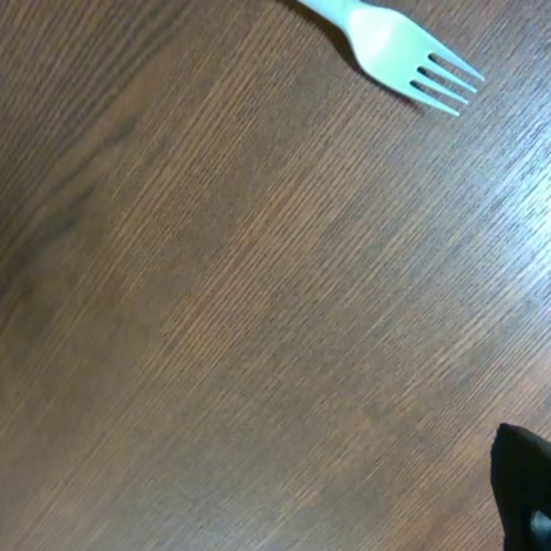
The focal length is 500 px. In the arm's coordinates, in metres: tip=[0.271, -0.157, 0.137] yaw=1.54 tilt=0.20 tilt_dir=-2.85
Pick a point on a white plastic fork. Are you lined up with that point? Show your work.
White plastic fork: at (395, 48)
Going straight down, the gripper lands at: (247, 274)
Gap right in the picture ≈ 0.060 m
Gap up in the picture ≈ 0.100 m
Picture right, in the arm's axes = (cos(yaw), sin(yaw)) = (cos(1.54), sin(1.54)) = (0.031, 1.000)
Picture up, in the arm's axes = (-sin(yaw), cos(yaw)) = (-1.000, 0.031)
Move = gap right × picture right + gap up × picture up = 0.060 × (0.031, 1.000) + 0.100 × (-1.000, 0.031) = (-0.098, 0.063) m
Target = tip + move = (0.271, -0.157) + (-0.098, 0.063) = (0.173, -0.094) m
Distance to move = √((-0.098)² + 0.063²) = 0.117 m
Lined up (within 0.02 m)? 0.117 ≥ 0.02, so no
